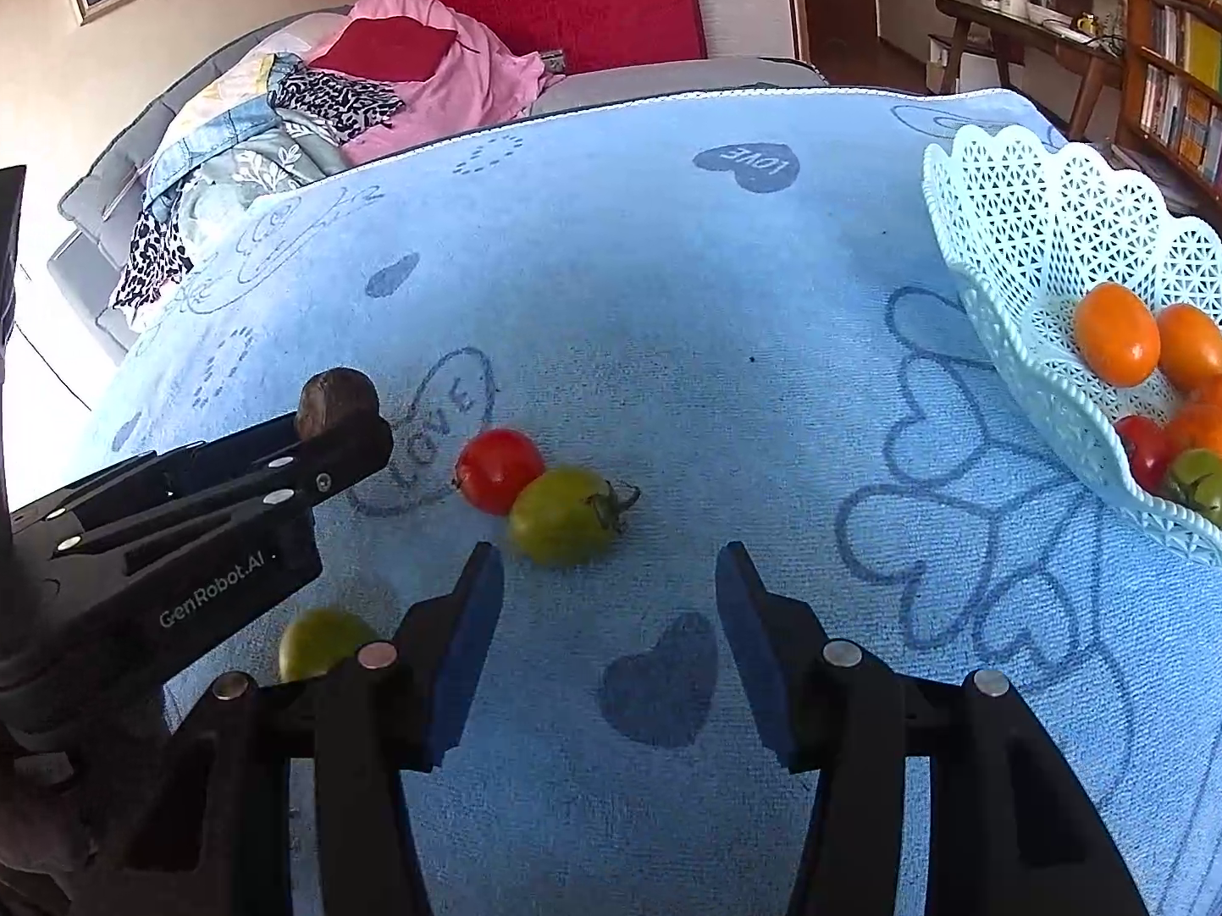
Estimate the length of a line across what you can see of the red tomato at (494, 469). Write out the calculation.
True size ≈ 2.8 cm
Opposite edges: (466, 501), (526, 435)
Size in pixels = √((526 − 466)² + (501 − 435)²) = 89 px
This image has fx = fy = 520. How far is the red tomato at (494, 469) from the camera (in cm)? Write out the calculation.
Distance from the camera = focal length × true size / size in pixels = 520 × 2.8 / 89 = 16.4 cm
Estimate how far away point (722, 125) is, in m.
0.318
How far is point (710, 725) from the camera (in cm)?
11.4
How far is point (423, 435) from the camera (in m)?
0.194
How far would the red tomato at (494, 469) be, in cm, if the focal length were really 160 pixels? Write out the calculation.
Distance from the camera = focal length × true size / size in pixels = 160 × 2.8 / 89 = 5.0 cm
